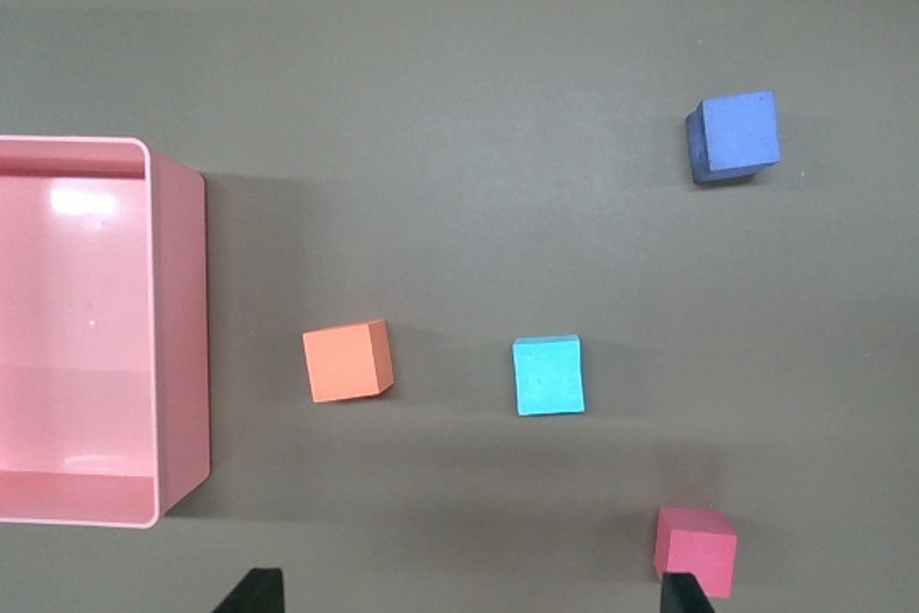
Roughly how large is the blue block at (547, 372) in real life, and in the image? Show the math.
Physical size ≈ 6.5 cm
Edges: (546, 336), (550, 412)
Size in pixels = √((550 − 546)² + (412 − 336)²) = 76 px
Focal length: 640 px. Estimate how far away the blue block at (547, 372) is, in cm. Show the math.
Distance = focal length × physical size ÷ size in pixels = 640 × 6.5 ÷ 76 = 54.7 cm
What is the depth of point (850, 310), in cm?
59.1
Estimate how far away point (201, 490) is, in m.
0.64
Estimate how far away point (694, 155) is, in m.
0.57
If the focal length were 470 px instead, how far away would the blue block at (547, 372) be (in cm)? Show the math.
Distance = focal length × physical size ÷ size in pixels = 470 × 6.5 ÷ 76 = 40.2 cm
